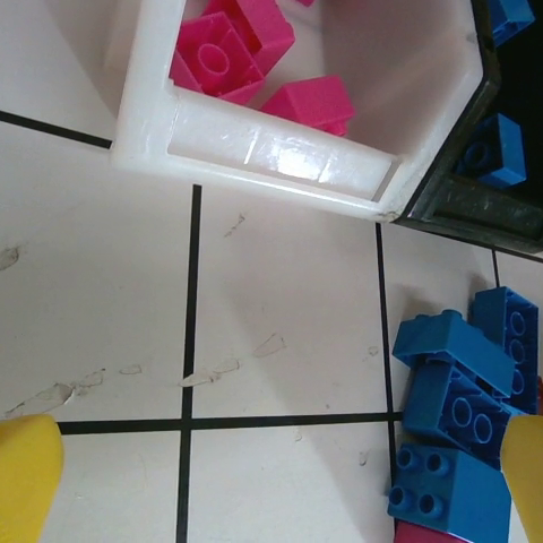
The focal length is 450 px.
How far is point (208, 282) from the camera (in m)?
0.175
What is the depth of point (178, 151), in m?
0.141
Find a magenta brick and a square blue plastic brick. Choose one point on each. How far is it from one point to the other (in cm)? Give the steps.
Magenta brick: pixel (317, 102), depth ≈ 18.0 cm
Square blue plastic brick: pixel (446, 491), depth ≈ 17.6 cm
Difference in the image plane ≈ 16.4 cm
Depth difference = 18.0 − 17.6 = 0.4 cm
Distance = √(difference in the image plane² + depth difference²) = √(16.4² + 0.4²) = 16.4 cm
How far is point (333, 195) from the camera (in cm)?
17.6
